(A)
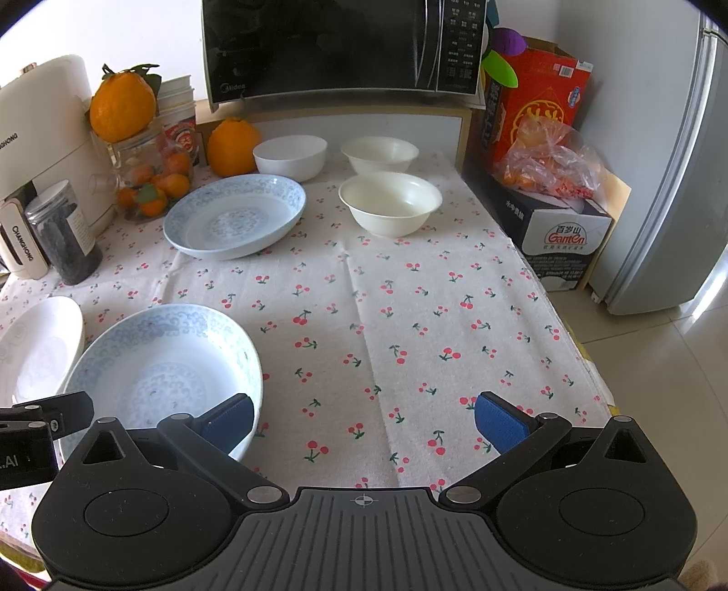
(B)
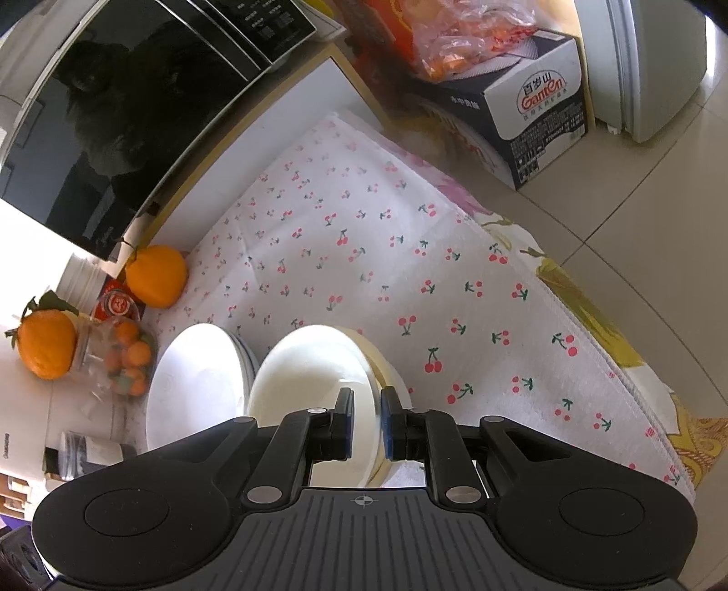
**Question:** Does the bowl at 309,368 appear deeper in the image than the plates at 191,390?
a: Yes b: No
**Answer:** b

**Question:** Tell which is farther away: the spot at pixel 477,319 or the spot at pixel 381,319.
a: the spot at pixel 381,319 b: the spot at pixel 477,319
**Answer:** a

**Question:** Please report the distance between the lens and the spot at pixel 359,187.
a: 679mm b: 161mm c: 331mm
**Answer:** c

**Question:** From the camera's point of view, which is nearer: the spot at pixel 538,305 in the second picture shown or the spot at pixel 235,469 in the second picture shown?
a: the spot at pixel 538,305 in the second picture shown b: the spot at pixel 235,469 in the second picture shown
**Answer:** b

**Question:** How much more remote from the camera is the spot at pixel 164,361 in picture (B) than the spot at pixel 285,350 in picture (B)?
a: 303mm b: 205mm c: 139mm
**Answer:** c

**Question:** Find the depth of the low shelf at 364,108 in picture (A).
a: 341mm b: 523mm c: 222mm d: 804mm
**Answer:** b

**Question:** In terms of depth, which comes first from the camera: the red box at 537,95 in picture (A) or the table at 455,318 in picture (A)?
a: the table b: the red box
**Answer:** a

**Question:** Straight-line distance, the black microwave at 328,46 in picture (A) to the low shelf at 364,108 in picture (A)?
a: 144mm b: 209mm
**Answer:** a

